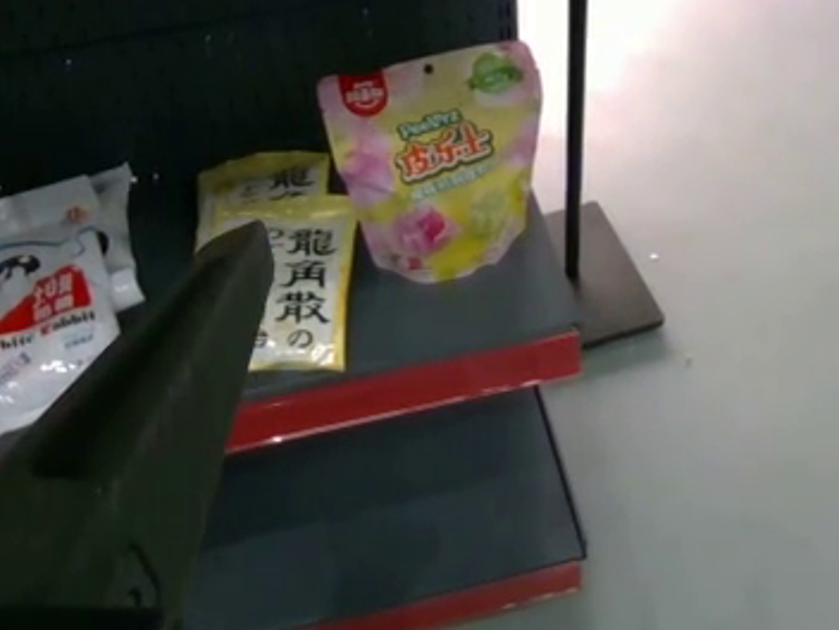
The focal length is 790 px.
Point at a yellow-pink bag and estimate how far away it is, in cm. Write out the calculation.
Location: (430, 158)
Endpoints: (347, 187), (534, 147)
Size in pixels = sqrt((534 - 347)**2 + (187 - 147)**2) = 191 px
Physical size ~ 15.9 cm
Distance from the camera = focal length * physical size / size in pixels = 790 * 15.9 / 191 = 65.8 cm
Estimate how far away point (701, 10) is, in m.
1.799
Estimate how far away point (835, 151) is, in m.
1.548
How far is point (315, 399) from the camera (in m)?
0.656
